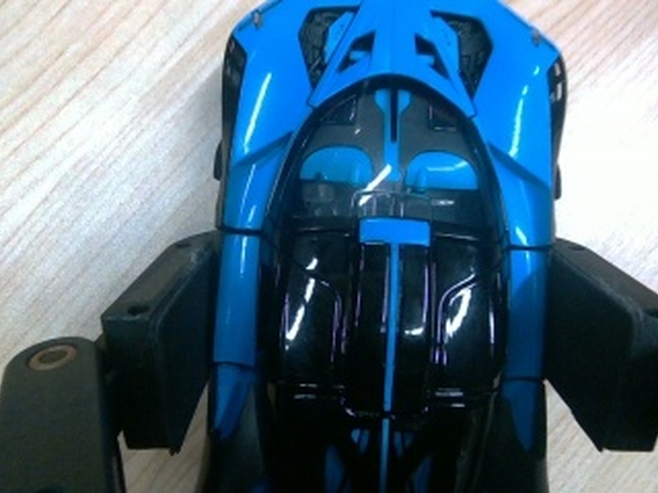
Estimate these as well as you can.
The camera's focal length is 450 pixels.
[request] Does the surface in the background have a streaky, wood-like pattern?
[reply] Yes, it does.
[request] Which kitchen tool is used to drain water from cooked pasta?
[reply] A colander
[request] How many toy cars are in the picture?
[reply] There is one toy car.
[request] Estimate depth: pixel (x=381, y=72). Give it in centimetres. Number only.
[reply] 7.8
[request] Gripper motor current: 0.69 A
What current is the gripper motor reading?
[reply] 0.69 A
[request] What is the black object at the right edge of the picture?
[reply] A gripper finger
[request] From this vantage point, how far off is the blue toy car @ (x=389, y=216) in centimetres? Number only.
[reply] 7.3
